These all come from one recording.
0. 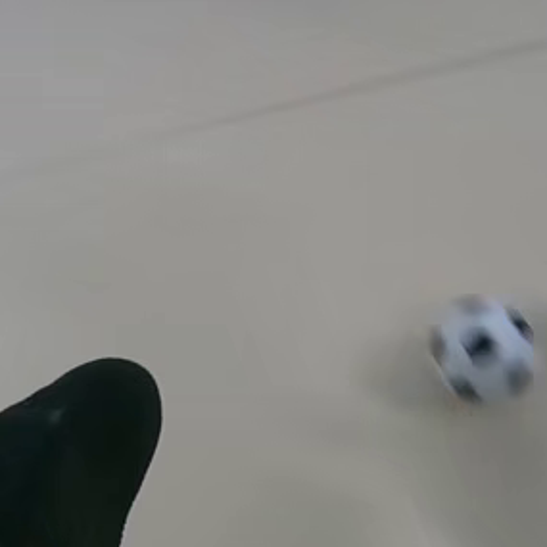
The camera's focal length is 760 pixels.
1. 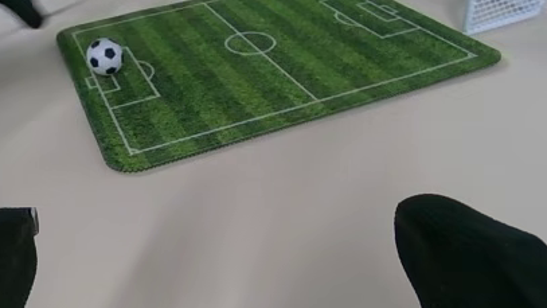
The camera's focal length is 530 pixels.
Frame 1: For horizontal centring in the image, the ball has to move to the right.
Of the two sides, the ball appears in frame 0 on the right.
